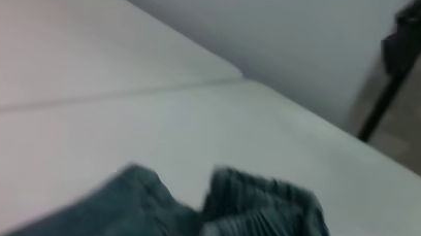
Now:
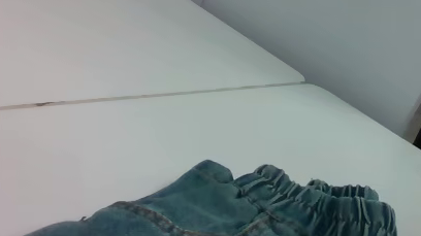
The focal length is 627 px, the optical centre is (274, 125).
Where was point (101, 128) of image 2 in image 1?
[21, 136]
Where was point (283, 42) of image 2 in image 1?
[219, 38]
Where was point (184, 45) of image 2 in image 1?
[114, 46]
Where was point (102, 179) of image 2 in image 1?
[21, 189]
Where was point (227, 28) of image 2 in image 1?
[162, 26]
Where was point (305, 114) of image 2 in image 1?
[241, 111]
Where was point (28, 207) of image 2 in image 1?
out of view
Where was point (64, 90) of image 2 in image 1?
out of view
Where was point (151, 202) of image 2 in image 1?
[72, 210]
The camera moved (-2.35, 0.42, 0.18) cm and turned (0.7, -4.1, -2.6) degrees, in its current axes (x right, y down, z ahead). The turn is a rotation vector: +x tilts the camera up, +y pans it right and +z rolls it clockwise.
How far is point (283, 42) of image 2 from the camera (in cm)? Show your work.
Match in image 1: (219, 38)
Lens distortion: small
With the camera's turn undone = (219, 38) rotated by (-0.7, 4.1, 2.6) degrees = (268, 45)
Shift in x = 268 - 283 = -15 px
Pixels from centre = 268 - 274 = -6 px
Depth = (focal length * move right - pixels from centre * move ahead) / shift = (627 * (-2.35) - (-6) * 0.18) / (-15) = (-1473.45 - (-1.08)) / (-15) = -1472.37 / (-15) = 98.2 cm
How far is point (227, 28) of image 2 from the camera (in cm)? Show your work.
Match in image 1: (162, 26)
Lens distortion: small
With the camera's turn undone = (162, 26) rotated by (-0.7, 4.1, 2.6) degrees = (212, 31)
Shift in x = 212 - 227 = -15 px
Pixels from centre = 212 - 274 = -62 px
Depth = (focal length * move right - pixels from centre * move ahead) / shift = (627 * (-2.35) - (-62) * 0.18) / (-15) = (-1473.45 - (-11.16)) / (-15) = -1462.29 / (-15) = 97.5 cm
